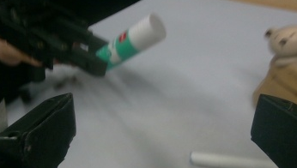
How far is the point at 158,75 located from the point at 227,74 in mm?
100

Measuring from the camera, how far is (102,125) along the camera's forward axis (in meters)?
0.247

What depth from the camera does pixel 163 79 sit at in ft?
0.942

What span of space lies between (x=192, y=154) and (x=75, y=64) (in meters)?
0.152

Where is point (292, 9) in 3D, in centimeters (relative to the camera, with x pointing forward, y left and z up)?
(38.3, -28.6, 14.9)

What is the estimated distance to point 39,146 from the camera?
0.196 feet

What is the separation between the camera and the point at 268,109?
7.9 centimetres

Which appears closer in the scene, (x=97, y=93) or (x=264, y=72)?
(x=264, y=72)

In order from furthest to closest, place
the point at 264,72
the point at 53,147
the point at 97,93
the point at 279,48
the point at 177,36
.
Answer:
the point at 177,36, the point at 97,93, the point at 264,72, the point at 279,48, the point at 53,147

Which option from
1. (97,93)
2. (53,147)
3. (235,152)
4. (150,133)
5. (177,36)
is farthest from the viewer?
(177,36)

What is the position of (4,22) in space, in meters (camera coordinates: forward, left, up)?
(0.191, 0.149, 0.064)

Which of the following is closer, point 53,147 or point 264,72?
point 53,147

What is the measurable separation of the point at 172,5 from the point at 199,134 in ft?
1.198

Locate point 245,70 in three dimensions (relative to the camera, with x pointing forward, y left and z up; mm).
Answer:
(264, -136, 18)

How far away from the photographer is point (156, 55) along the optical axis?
0.336 m

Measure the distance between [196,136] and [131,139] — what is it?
7.6 cm

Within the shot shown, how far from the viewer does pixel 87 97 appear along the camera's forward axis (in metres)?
0.293

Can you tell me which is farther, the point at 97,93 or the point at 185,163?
the point at 97,93

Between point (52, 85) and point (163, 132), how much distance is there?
233mm

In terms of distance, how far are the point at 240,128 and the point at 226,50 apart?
0.147 metres

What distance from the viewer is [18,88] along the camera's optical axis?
0.356 meters

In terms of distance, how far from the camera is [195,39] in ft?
1.129

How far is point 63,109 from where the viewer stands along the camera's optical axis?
7.5cm
